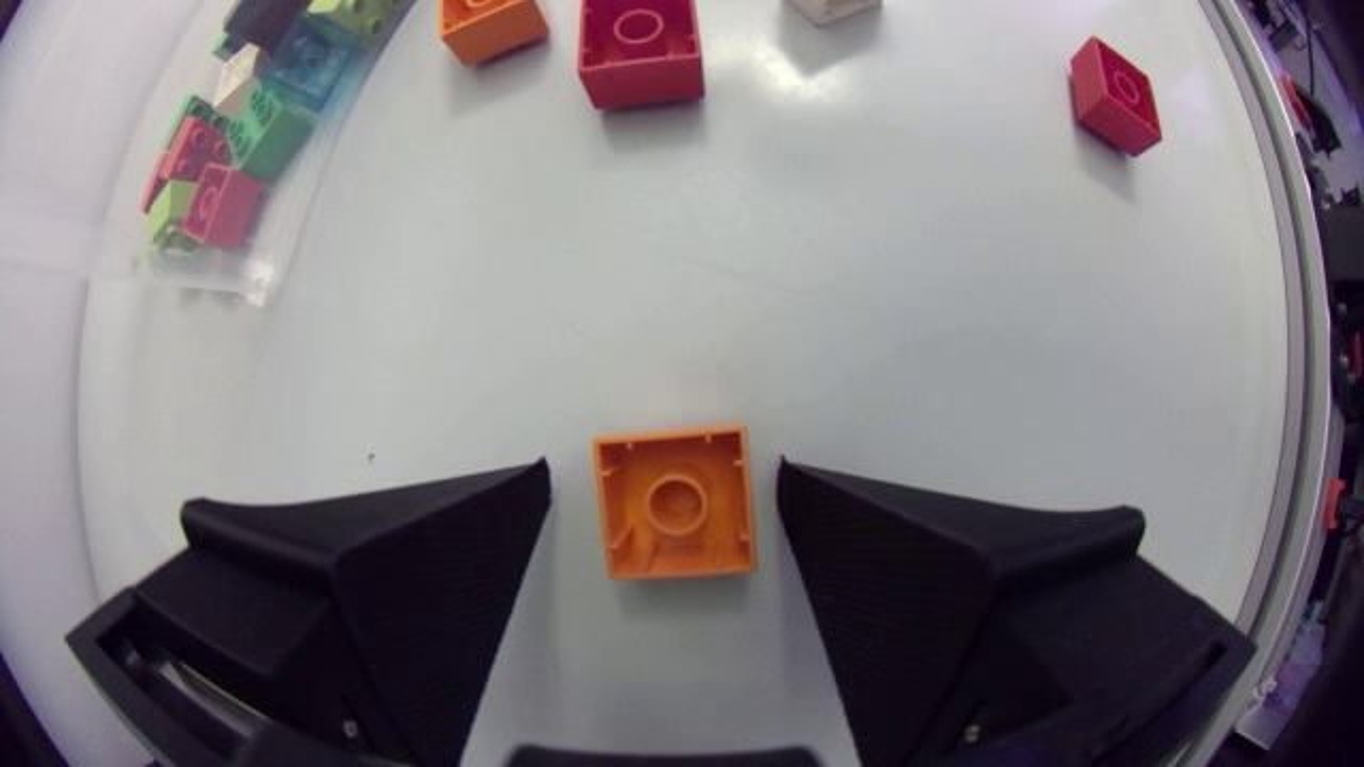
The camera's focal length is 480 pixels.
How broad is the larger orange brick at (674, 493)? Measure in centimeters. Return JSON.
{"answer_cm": 3.2}
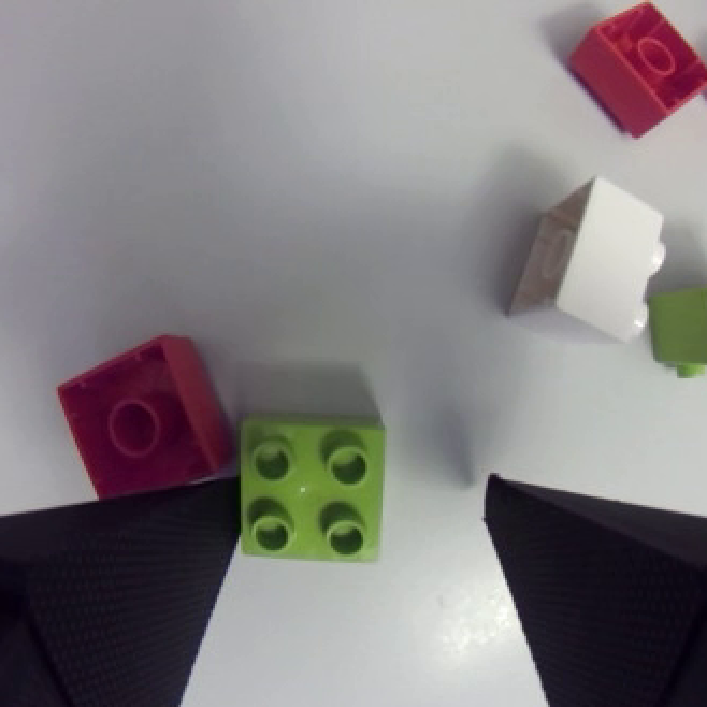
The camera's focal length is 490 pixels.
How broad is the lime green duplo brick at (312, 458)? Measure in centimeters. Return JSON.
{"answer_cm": 3.0}
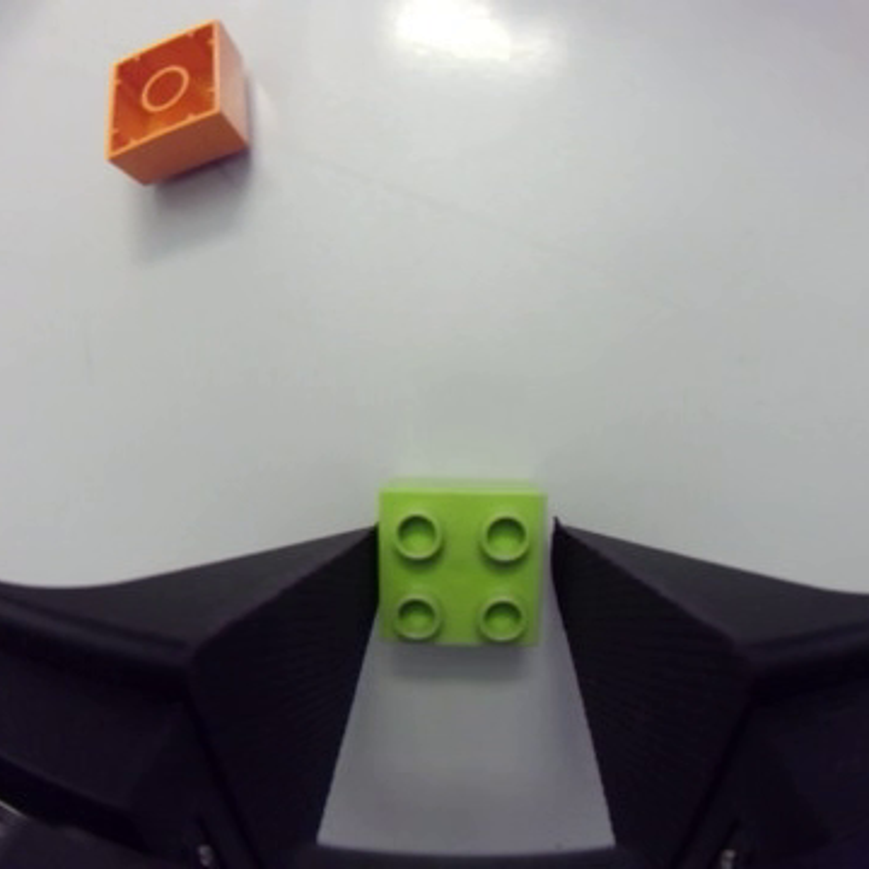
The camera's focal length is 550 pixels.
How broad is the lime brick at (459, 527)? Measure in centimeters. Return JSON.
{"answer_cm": 3.3}
